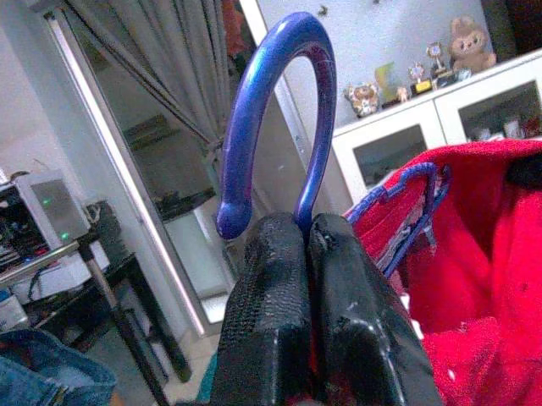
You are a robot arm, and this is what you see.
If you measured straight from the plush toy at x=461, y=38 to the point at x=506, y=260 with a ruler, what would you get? 1.414 m
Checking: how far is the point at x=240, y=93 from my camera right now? 0.069 m
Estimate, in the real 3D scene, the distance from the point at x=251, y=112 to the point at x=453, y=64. 1.551 m
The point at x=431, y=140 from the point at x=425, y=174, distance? 1.051 m
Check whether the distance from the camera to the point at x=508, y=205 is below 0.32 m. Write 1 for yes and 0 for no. 1
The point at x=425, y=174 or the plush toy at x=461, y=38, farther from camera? the plush toy at x=461, y=38
